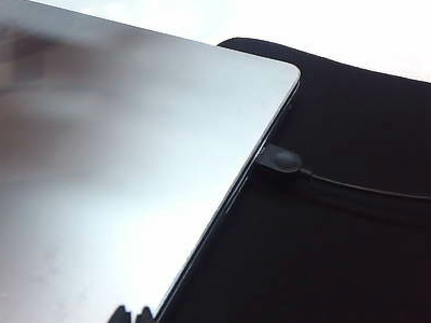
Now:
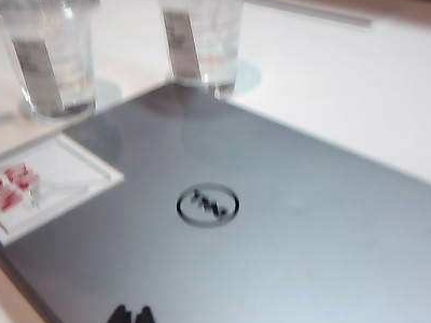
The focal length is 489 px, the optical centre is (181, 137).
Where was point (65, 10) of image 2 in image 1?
out of view
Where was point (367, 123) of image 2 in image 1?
out of view
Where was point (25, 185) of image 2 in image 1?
out of view
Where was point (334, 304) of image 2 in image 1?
[79, 179]
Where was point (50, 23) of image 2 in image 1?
out of view
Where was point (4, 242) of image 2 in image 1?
out of view
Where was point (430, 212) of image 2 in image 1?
[184, 68]
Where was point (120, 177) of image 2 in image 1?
out of view
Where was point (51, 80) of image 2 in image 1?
out of view
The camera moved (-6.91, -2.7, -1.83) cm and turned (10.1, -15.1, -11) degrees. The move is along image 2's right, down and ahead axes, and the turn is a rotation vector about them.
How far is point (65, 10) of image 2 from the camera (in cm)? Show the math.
Match in image 1: out of view, so can't triangulate
Estimated depth ~ 39.7 cm
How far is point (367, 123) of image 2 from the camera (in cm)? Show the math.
Match in image 1: out of view, so can't triangulate
Estimated depth ~ 42.7 cm
